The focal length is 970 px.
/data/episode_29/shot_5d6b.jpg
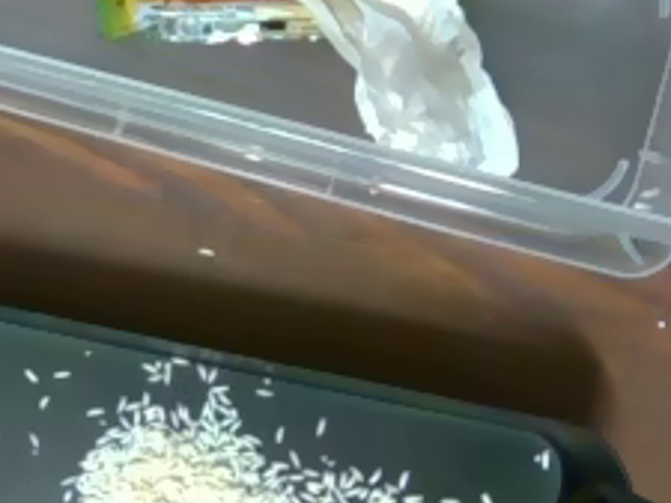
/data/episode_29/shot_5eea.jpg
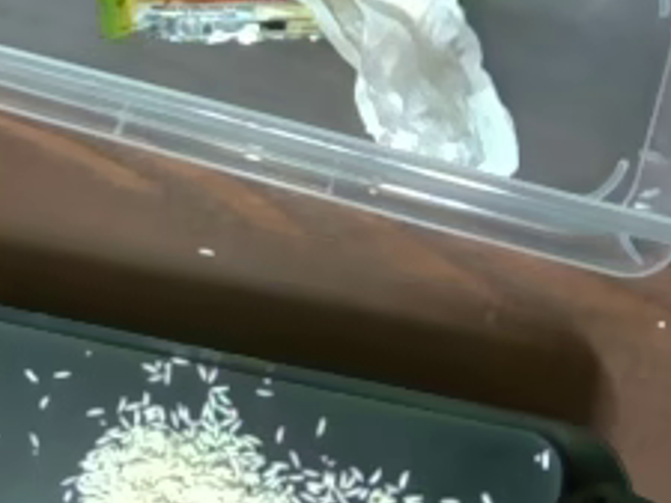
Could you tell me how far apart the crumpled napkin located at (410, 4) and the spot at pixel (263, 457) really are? ~17 centimetres
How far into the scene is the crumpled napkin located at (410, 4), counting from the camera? ~33 centimetres
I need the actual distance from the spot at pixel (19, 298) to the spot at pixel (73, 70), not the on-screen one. ~11 centimetres
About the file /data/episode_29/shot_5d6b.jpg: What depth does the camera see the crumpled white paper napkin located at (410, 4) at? ~33 centimetres
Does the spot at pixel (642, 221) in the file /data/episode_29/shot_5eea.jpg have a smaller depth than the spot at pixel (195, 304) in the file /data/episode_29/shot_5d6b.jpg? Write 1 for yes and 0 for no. 1
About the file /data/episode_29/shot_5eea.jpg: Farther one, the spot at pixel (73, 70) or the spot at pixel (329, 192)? the spot at pixel (329, 192)
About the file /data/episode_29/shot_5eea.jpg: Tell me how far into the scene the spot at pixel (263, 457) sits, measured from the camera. ~37 centimetres
